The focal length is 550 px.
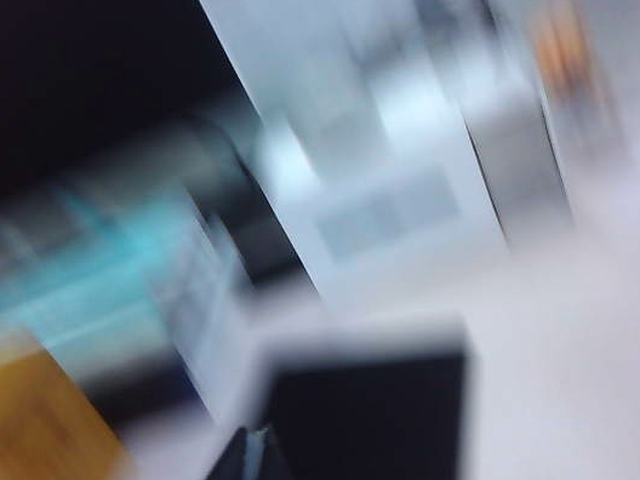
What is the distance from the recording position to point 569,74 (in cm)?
47.5

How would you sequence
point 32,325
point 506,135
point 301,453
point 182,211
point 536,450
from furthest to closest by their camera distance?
point 182,211 > point 32,325 > point 506,135 > point 301,453 > point 536,450

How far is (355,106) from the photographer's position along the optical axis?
0.458m

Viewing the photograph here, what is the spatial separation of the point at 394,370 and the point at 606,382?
0.144 m

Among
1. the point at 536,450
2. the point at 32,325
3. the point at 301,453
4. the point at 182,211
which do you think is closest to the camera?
the point at 536,450

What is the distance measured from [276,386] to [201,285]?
5.90 inches

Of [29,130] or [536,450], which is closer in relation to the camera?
[536,450]

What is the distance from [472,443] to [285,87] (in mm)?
487

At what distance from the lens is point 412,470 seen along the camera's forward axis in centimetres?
35.0

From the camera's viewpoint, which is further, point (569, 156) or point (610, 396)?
point (569, 156)

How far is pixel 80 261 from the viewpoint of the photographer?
0.632 m

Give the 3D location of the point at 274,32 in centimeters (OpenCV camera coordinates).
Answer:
(-5.6, -25.4, 66.6)

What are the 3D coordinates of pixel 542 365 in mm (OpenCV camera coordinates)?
(147, 83, 374)

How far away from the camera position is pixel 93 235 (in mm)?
611

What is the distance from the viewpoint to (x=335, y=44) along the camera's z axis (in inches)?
26.59

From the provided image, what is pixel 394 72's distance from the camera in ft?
1.917

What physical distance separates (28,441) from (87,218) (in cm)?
24.8

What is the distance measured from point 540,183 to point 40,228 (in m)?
0.449

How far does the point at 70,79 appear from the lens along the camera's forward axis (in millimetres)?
446

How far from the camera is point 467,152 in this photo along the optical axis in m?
0.444

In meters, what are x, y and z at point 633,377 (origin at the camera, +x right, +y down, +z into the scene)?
(0.187, 0.082, 0.340)

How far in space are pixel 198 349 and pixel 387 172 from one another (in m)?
0.224

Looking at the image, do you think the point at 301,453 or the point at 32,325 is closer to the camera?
the point at 301,453
